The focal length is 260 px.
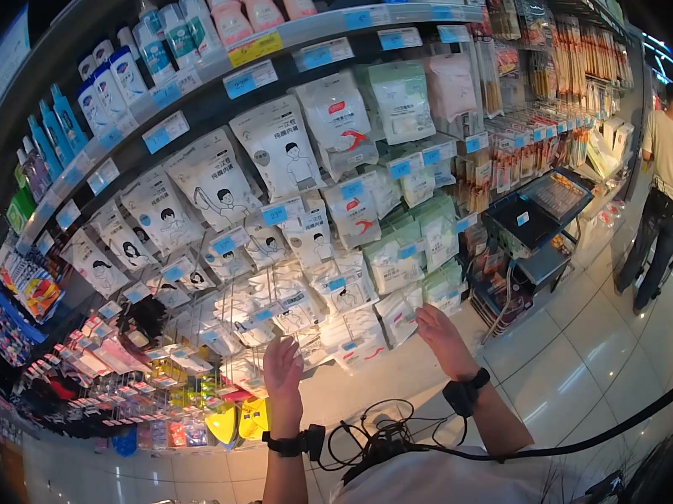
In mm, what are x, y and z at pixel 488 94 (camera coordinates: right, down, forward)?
(458, -474, 570)

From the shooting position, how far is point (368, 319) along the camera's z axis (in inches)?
40.40

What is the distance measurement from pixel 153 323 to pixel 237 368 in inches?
16.42

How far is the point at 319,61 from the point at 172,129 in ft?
0.857

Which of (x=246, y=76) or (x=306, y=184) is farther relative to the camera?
(x=306, y=184)

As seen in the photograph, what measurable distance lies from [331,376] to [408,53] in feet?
4.738

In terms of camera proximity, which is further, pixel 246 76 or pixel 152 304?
pixel 152 304

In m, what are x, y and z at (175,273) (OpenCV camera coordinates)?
(-0.354, 0.046, 0.488)

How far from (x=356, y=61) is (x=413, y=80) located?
263mm

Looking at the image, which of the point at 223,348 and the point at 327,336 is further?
the point at 327,336

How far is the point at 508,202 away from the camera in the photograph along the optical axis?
3.151ft

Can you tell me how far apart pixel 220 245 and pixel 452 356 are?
18.75 inches

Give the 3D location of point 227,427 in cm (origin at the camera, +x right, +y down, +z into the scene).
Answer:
(-60.5, 98.6, 110.8)

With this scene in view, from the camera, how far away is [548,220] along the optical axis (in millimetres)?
809

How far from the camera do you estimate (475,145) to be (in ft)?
1.667

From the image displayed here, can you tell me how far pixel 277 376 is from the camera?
39.9 centimetres

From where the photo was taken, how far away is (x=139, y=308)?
724mm

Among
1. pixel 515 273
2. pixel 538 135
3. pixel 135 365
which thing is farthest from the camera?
pixel 515 273

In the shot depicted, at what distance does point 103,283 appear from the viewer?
1.582 feet

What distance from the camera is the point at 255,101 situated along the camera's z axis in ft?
2.259

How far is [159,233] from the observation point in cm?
50.3

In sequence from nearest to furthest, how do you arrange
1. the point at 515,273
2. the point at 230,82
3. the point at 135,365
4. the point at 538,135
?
1. the point at 230,82
2. the point at 538,135
3. the point at 135,365
4. the point at 515,273

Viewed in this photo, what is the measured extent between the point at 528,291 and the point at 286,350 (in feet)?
4.116
